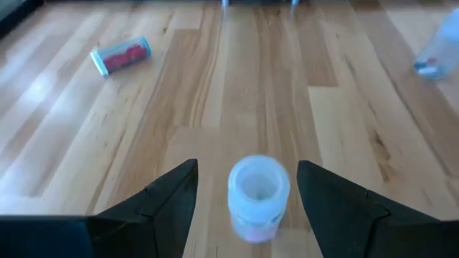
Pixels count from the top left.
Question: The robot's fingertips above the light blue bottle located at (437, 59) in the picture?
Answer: no

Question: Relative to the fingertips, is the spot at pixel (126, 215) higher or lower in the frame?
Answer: lower

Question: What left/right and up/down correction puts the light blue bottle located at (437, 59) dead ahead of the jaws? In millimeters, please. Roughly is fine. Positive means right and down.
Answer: (200, -44)

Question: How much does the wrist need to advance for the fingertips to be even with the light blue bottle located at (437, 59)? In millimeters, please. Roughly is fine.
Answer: 150

